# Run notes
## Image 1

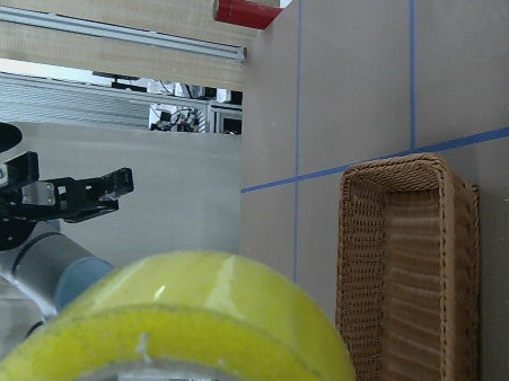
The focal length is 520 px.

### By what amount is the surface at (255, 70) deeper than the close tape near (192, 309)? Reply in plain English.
Just about 1058 mm.

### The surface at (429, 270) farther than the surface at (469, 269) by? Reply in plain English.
Something like 81 mm.

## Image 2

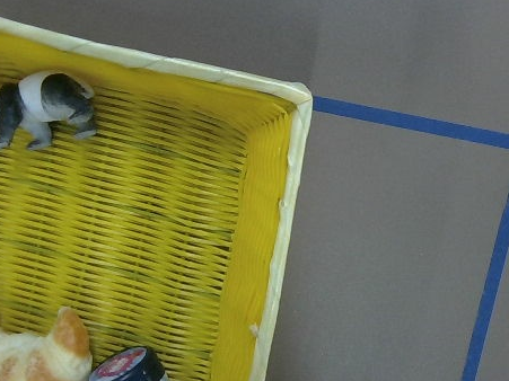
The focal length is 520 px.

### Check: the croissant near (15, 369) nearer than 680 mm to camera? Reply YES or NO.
YES.

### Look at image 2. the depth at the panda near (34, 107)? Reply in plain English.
About 349 mm from the camera.

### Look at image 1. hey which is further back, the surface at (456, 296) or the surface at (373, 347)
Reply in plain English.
The surface at (373, 347) lies farther out.

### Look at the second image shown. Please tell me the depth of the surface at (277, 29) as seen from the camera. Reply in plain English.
Somewhere near 364 mm.

